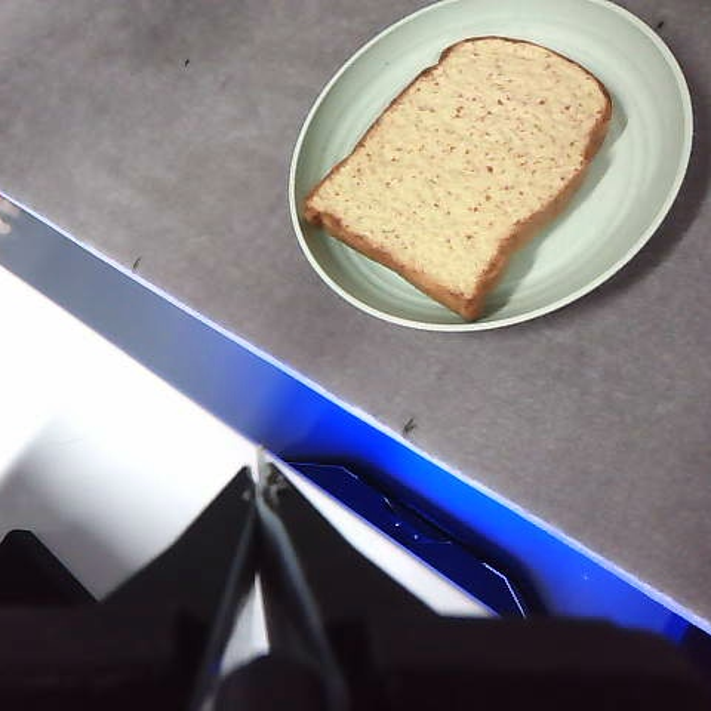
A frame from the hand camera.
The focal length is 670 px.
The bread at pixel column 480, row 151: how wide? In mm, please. about 138 mm
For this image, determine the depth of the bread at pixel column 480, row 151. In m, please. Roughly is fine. about 0.34 m
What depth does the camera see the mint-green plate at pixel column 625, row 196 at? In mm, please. about 323 mm
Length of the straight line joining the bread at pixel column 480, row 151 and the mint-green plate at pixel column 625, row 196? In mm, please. about 72 mm
